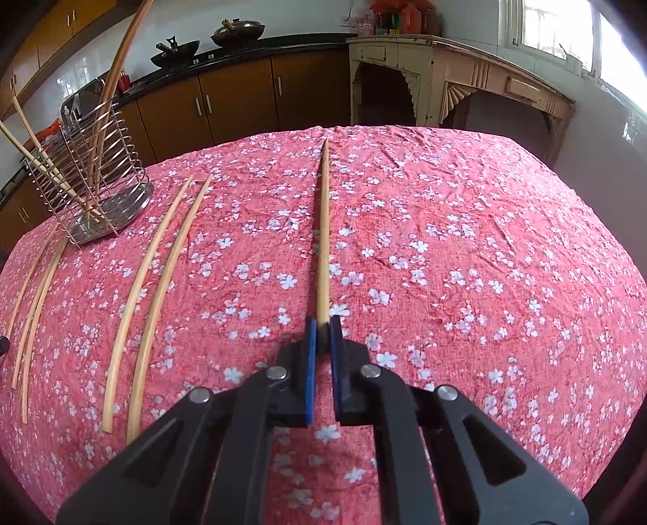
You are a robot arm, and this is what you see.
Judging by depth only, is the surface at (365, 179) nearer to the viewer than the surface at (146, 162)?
Yes.
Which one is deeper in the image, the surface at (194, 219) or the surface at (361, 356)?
Measured from the camera, the farther of the surface at (361, 356) and the surface at (194, 219) is the surface at (194, 219).
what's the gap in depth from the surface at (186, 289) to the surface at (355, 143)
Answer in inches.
From the camera, the surface at (355, 143) is more distant than the surface at (186, 289) by 5.3 inches.
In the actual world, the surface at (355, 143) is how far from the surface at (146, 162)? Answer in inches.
The segment joining the surface at (355, 143) and the surface at (146, 162) has a length of 56.0 inches.
